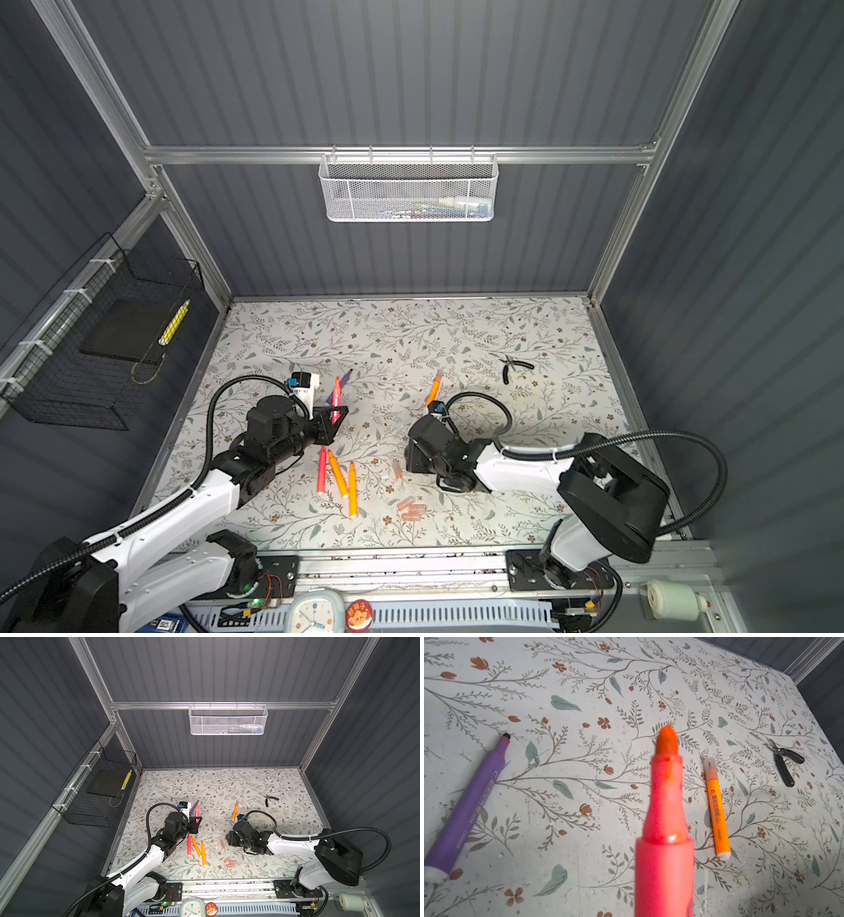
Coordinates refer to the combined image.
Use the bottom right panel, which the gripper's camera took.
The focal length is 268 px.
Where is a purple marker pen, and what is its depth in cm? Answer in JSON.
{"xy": [465, 811], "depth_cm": 18.5}
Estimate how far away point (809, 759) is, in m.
0.554
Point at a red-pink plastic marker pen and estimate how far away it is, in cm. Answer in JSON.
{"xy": [663, 895], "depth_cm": 6.5}
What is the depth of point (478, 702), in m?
0.241
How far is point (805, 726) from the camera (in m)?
0.623
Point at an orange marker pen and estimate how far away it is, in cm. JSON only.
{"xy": [717, 816], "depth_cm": 31.7}
